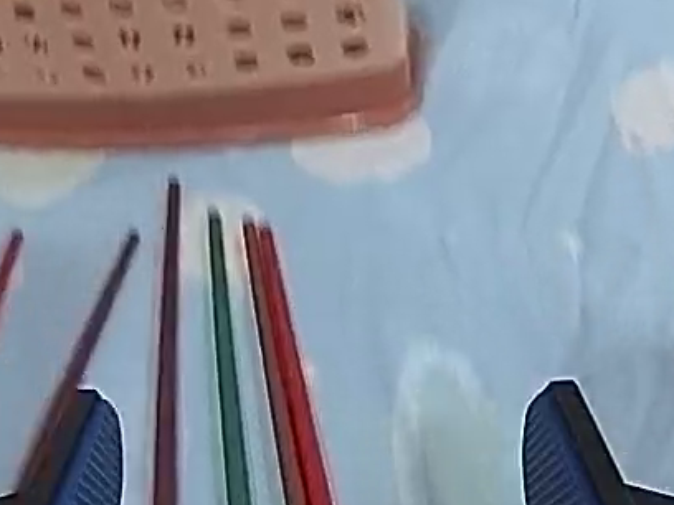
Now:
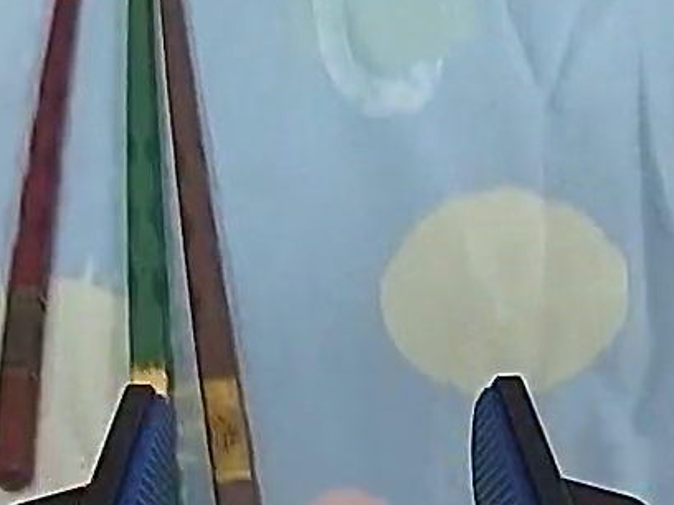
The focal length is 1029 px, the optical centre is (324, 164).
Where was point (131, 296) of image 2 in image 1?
out of view
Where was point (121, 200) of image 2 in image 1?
out of view
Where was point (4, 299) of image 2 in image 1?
out of view
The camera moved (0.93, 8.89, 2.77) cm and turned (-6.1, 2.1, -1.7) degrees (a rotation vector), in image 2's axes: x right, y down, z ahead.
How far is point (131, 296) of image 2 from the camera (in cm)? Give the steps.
Match in image 1: out of view, so can't triangulate
Depth by eye ≈ 19.6 cm
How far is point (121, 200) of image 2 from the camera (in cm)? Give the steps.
Match in image 1: out of view, so can't triangulate
Depth by eye ≈ 21.5 cm
